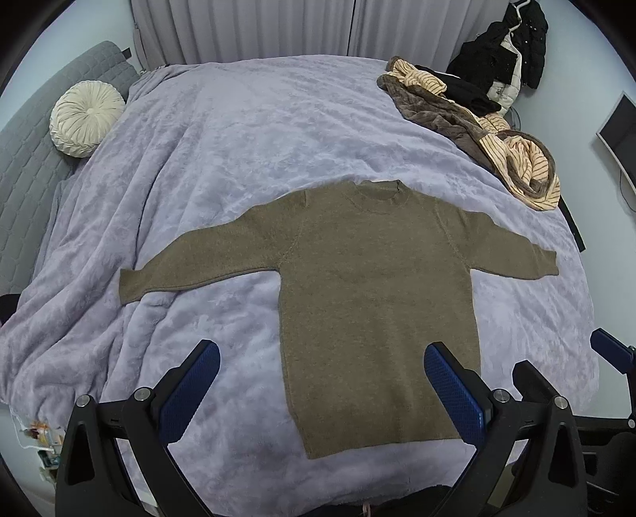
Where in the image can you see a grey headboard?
(35, 171)

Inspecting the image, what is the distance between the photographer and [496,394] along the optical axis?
0.204ft

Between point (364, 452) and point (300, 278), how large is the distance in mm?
340

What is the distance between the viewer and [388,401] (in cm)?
37.0

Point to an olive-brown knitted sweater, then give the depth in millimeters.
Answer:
[369, 286], 459 millimeters

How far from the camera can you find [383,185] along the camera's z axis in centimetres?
52.9

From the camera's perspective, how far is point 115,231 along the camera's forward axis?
0.412m

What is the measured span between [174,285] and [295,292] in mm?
242

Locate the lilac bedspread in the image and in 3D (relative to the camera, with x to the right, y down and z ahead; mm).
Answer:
[246,131], at (-219, -418, 626)

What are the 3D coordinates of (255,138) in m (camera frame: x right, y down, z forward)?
(-0.185, -0.384, 0.616)

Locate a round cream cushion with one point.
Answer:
(85,117)

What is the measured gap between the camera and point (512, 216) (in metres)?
0.531

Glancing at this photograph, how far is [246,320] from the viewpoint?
42.8 centimetres

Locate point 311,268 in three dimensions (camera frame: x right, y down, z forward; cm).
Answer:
(-1.6, -0.6, 46.8)

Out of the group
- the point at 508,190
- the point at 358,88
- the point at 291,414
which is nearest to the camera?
the point at 291,414

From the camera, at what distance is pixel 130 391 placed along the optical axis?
33.5 cm

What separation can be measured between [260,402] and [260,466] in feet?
0.411

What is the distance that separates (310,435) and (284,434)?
1.77 inches

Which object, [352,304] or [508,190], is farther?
[508,190]

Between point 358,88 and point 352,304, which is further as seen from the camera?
point 358,88

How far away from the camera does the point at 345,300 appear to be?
17.59 inches
